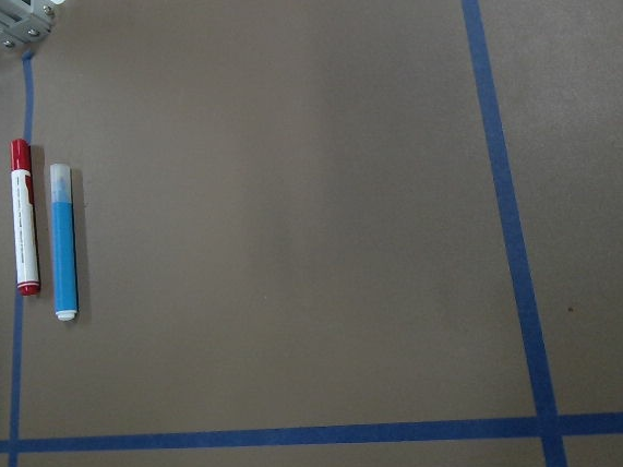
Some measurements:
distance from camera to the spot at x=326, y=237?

0.331 m

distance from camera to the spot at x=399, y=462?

0.287 m

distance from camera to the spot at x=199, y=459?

0.336 m

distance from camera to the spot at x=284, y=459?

0.314 m

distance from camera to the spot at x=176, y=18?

0.423 m

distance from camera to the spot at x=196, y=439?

0.340 m

